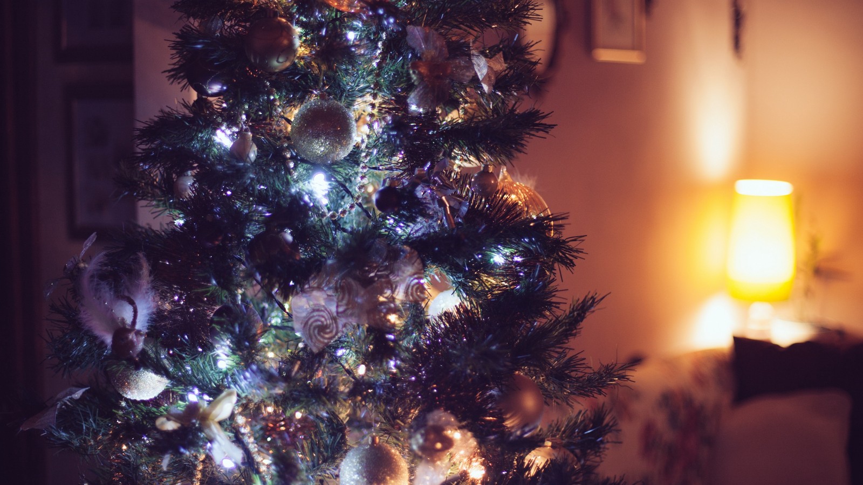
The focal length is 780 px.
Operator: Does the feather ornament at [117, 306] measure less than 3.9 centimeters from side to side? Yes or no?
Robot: No.
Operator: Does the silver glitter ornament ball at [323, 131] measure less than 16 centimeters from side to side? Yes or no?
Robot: Yes.
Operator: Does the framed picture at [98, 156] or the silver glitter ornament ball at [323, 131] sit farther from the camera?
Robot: The framed picture.
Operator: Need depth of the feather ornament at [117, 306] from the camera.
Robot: Roughly 88.6 centimeters.
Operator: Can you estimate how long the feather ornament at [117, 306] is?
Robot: Roughly 12.4 centimeters.
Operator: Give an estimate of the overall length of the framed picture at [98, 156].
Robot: Roughly 27.1 centimeters.
